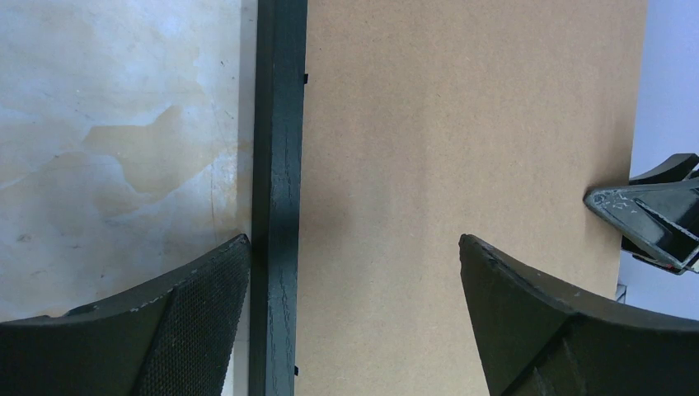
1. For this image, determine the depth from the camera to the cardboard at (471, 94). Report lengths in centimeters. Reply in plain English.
Looks like 21.1 centimetres.
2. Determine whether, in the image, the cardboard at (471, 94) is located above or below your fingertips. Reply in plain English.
In the image, the cardboard at (471, 94) is above the fingertips.
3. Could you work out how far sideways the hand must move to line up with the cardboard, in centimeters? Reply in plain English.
Something like 6.9 centimetres right.
